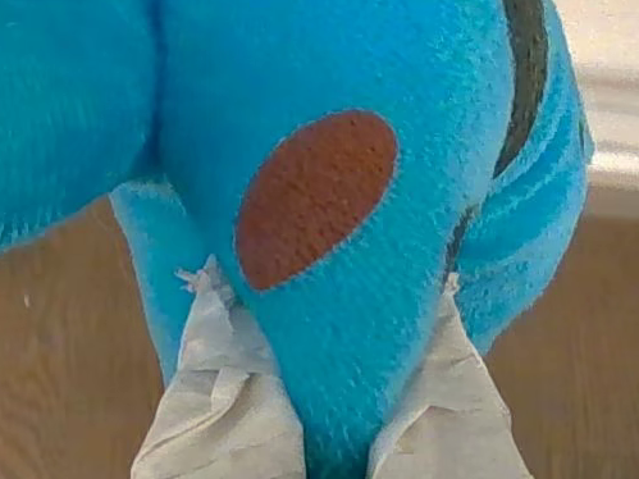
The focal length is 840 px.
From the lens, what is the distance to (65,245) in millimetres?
725

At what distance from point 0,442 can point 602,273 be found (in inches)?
21.71

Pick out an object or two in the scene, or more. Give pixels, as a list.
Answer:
- blue plush toy [305, 59]

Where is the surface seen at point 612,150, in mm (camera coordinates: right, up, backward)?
(250, 77, -757)

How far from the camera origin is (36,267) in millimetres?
713

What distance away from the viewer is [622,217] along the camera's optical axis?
817 millimetres

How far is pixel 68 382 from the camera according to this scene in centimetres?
68.0

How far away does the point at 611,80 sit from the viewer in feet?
2.58

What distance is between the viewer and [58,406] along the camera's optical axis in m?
0.67

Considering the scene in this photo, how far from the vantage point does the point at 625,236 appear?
81.0 centimetres

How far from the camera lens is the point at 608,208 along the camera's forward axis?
0.80 metres

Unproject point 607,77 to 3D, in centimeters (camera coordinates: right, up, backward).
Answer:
(25.4, 14.5, -78.5)
